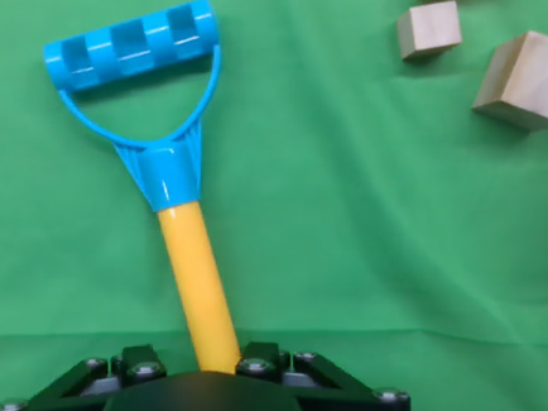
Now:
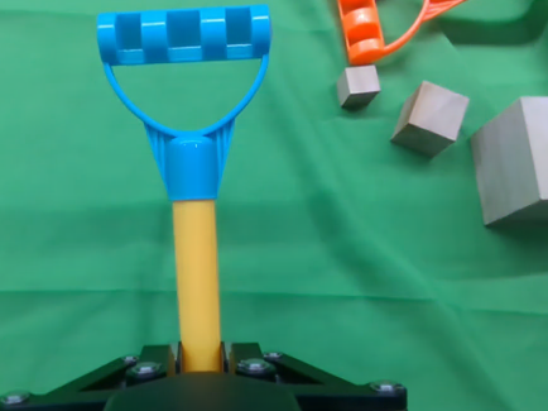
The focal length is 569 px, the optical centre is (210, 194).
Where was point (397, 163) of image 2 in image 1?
[479, 143]
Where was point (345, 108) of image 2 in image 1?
[408, 61]
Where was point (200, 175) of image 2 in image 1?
moved
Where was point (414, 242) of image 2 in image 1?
[494, 255]
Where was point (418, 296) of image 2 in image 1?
[493, 329]
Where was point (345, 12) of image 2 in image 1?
out of view
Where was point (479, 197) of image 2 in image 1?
out of view
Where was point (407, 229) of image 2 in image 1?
[485, 238]
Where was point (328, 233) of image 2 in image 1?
[375, 247]
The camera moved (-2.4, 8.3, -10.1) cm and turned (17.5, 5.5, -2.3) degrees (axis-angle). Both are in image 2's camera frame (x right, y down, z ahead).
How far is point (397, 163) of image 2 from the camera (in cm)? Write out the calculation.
Match in image 1: (479, 143)
Lens distortion: small
Without the rotation = (479, 143) rotated by (-17.5, -5.5, 2.3) degrees = (418, 327)
Disparity in y = 327 - 163 = 164 px
Pixels from centre = 327 - 194 = 133 px
Depth = (focal length * move down - pixels from centre * move ahead) / disparity = (569 * 8.3 - 133 * (-10.1)) / 164 = (4722.7 - (-1343.3)) / 164 = 6066 / 164 = 37.0 cm
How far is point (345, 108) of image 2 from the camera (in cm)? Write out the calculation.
Match in image 1: (408, 61)
Lens distortion: small
Without the rotation = (408, 61) rotated by (-17.5, -5.5, 2.3) degrees = (346, 245)
Disparity in y = 245 - 108 = 137 px
Pixels from centre = 245 - 194 = 51 px
Depth = (focal length * move down - pixels from centre * move ahead) / disparity = (569 * 8.3 - 51 * (-10.1)) / 137 = (4722.7 - (-515.1)) / 137 = 5237.8 / 137 = 38.2 cm
